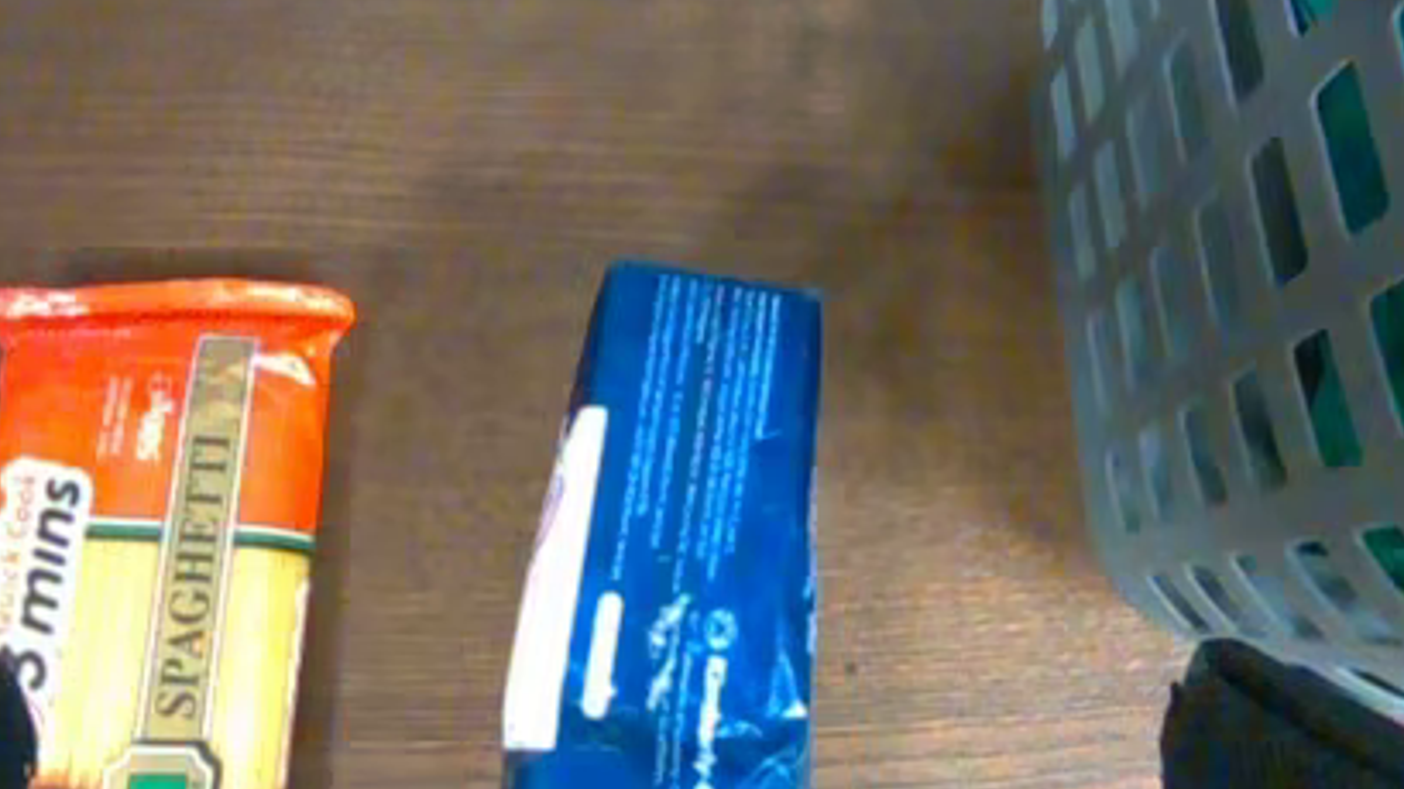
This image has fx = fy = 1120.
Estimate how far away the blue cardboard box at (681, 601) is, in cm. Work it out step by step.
True size ≈ 6.3 cm
Edges: (525, 595), (816, 608)
Apparent size = √((816 - 525)² + (608 - 595)²) = 291 px
Distance from the camera = focal length × true size / apparent size = 1120 × 6.3 / 291 = 24.2 cm
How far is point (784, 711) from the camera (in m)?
0.236
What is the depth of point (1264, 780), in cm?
7.9
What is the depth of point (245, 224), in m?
0.341
